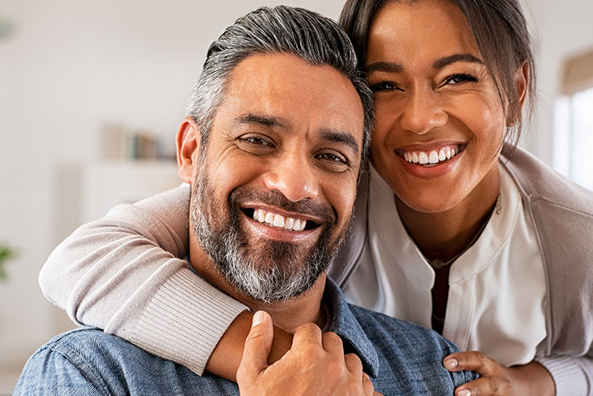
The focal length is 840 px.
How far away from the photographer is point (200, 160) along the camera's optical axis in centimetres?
143

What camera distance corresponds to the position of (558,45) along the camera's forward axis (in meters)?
6.39

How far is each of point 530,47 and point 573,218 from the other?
1.15 ft

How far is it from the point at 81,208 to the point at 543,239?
5740mm

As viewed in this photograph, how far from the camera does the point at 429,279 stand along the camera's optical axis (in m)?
1.70

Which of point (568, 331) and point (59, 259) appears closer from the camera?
point (59, 259)

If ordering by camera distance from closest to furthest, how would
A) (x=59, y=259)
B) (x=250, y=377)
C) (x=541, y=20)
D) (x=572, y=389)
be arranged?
(x=250, y=377), (x=59, y=259), (x=572, y=389), (x=541, y=20)

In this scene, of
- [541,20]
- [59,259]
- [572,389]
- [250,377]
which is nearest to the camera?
[250,377]

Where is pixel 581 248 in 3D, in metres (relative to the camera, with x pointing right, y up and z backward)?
(0.56, -0.10, -1.64)

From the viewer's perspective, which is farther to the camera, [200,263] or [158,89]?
[158,89]

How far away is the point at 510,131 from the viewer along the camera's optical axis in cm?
173

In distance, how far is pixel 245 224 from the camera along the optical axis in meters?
1.36

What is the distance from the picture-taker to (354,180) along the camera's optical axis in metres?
1.43

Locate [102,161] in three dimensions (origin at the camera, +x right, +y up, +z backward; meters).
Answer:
(-1.66, 0.31, -7.18)

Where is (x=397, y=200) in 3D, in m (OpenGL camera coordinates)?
(0.21, -0.01, -1.75)

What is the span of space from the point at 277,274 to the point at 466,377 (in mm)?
433

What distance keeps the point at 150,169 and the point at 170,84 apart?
31.2 inches

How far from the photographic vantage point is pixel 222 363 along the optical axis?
49.7 inches

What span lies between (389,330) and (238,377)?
18.8 inches

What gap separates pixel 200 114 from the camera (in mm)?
1461

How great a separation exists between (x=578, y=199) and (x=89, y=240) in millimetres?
959

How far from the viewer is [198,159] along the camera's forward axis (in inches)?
56.8

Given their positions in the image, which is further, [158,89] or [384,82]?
[158,89]
